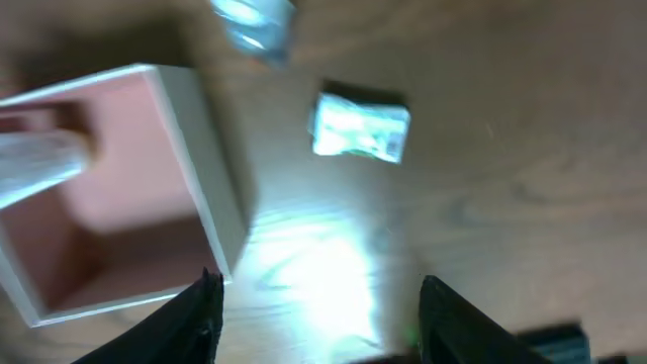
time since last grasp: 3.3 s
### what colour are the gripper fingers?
black

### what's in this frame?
A blurry wrist-camera view of a brown wooden surface with an open-topped box on the left, a small pale packet-like item near the top middle, and dark gripper fingers at the bottom.

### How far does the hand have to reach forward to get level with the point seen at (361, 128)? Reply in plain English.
Approx. 22.9 cm.

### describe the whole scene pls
The camera looks down at a brown wood-grain surface with a bright glare patch near the bottom middle. An open box with white edges sits on the left with a shiny, whitish item over it, and a small pale item lies to the right of the box with another bluish-white one near the top edge. Two dark gripper fingers come in from the bottom, and some dark things are partly visible at the bottom right.

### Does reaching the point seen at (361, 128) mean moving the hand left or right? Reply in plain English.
Right, that's it.

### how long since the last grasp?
3.3 s

